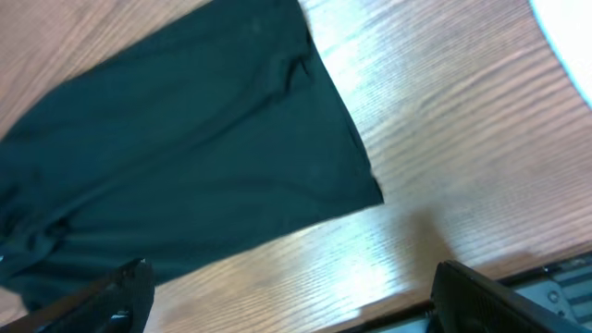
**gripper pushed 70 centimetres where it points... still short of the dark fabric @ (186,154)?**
nope

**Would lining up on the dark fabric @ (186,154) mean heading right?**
nope

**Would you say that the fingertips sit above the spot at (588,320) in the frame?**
yep

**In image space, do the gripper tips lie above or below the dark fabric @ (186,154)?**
below

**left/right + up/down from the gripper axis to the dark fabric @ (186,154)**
left: 13.1 centimetres and down: 6.7 centimetres

